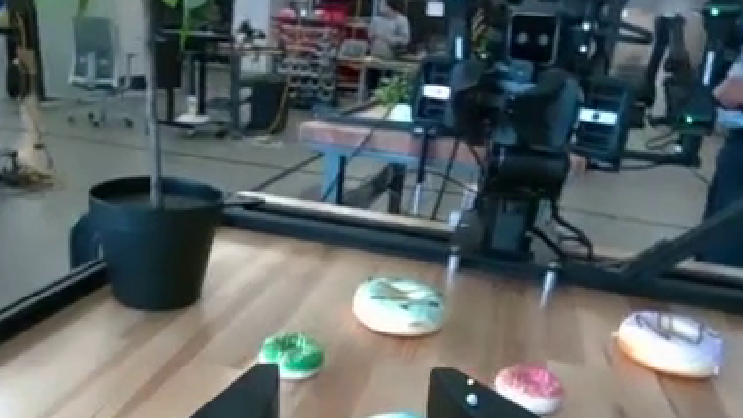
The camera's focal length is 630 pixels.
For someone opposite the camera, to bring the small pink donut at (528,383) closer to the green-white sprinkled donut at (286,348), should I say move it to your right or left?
right
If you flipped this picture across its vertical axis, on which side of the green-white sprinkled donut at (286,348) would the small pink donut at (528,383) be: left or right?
left
